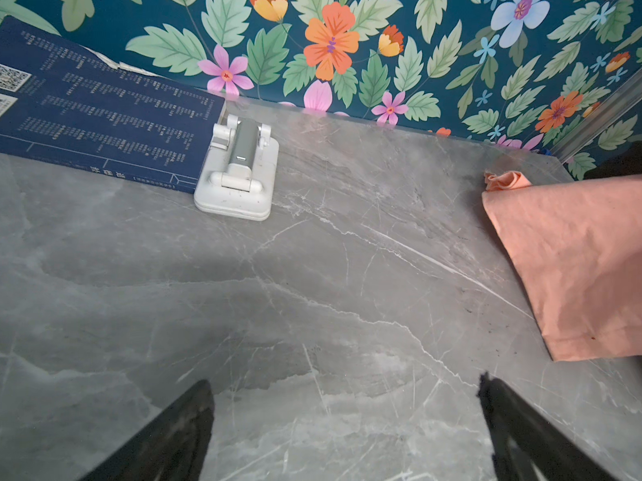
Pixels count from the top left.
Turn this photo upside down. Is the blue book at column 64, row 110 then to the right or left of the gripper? Right
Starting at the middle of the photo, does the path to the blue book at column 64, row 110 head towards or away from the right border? Away from
